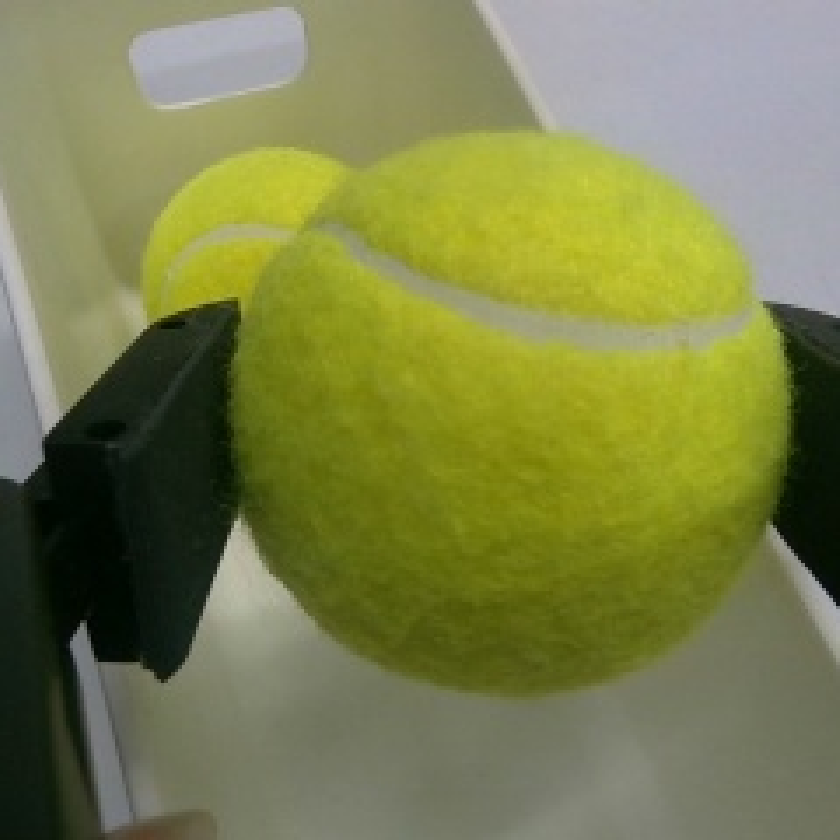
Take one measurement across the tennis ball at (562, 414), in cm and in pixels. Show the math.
Real size: about 6.6 cm
Edge pixels: (232, 414), (785, 414)
Apparent size = 785 - 232 = 553 px
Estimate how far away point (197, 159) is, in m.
0.20
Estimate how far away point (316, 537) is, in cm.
8.6
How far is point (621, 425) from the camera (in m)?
0.08
